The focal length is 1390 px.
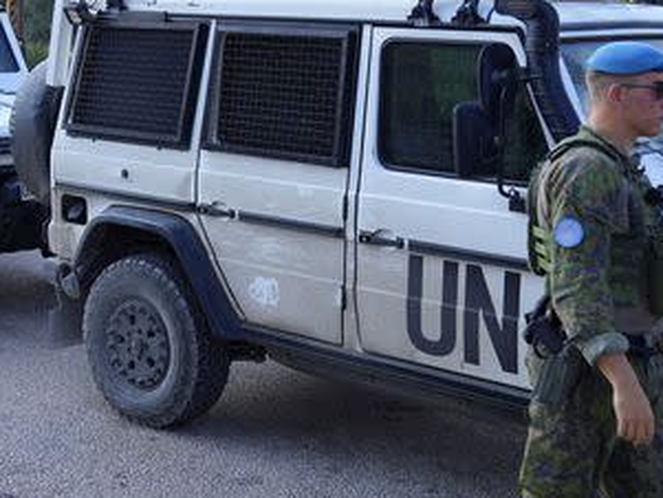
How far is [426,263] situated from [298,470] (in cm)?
130

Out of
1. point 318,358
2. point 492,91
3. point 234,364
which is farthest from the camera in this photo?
point 234,364

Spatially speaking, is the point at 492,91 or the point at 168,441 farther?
the point at 168,441

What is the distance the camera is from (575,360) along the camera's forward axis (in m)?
3.67

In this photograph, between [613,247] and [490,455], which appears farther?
[490,455]

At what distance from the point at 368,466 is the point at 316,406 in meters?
0.89

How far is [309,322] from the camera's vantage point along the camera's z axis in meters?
5.58

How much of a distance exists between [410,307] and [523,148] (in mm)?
775

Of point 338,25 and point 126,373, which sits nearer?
point 338,25

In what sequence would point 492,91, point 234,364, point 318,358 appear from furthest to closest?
point 234,364
point 318,358
point 492,91

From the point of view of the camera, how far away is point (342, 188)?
5.34 m

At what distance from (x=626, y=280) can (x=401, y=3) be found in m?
1.94

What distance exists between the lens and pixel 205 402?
6216mm

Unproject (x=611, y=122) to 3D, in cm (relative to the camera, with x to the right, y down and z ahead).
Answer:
(74, -33, 364)

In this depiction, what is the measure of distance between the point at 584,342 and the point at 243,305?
2.57 m

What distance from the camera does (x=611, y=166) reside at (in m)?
3.56

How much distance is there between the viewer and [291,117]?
5.56 metres

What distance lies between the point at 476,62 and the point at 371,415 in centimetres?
228

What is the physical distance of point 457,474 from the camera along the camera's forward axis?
5836mm

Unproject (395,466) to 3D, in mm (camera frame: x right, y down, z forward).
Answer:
(272, 917, 5948)

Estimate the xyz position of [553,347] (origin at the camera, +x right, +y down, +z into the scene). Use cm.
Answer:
(59, 26, 371)

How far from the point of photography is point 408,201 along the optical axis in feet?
16.8

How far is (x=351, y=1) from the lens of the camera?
213 inches
